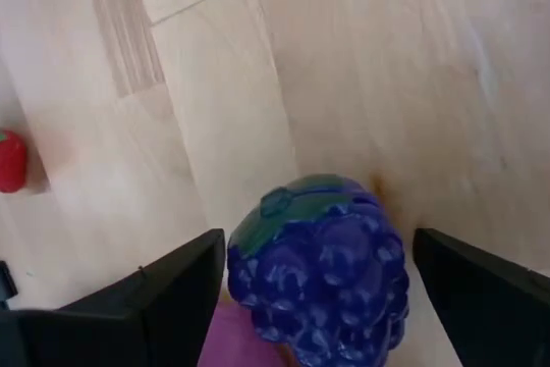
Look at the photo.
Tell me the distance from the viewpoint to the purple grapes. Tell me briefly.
Depth: 0.08 meters.
